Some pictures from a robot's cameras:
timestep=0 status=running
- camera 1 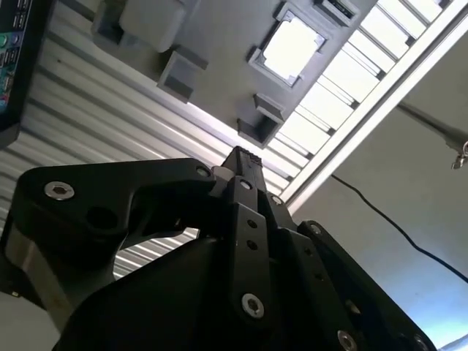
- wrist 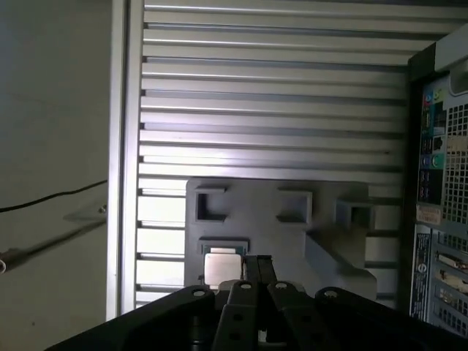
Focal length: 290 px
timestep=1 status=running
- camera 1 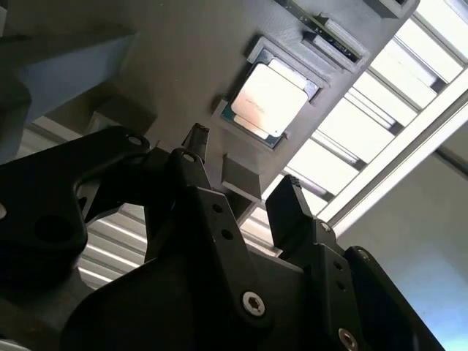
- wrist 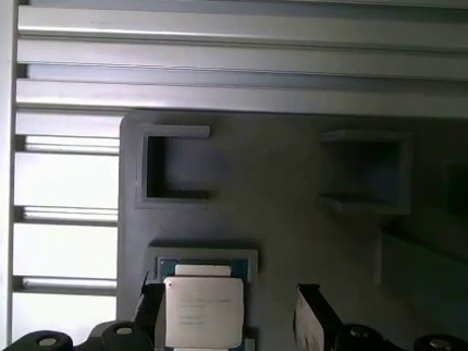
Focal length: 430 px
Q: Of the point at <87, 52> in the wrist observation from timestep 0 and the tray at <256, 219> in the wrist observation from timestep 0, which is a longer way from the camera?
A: the point at <87, 52> in the wrist observation from timestep 0
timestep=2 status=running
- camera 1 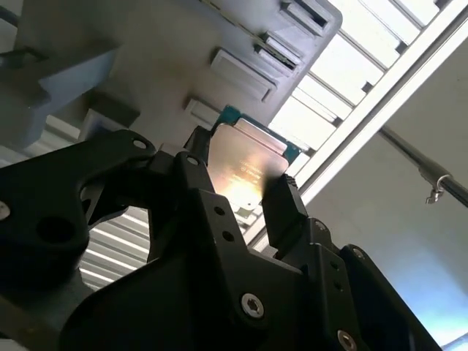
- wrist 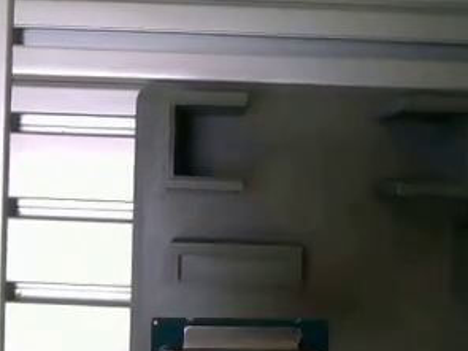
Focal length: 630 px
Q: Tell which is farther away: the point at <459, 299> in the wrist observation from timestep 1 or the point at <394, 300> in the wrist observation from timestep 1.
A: the point at <394, 300> in the wrist observation from timestep 1
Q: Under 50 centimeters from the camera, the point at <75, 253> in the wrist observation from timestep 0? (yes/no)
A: no
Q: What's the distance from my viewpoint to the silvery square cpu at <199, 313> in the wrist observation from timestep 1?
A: 22.2 centimeters
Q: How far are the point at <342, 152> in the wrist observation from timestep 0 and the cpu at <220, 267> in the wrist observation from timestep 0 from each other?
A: 19.8 centimeters
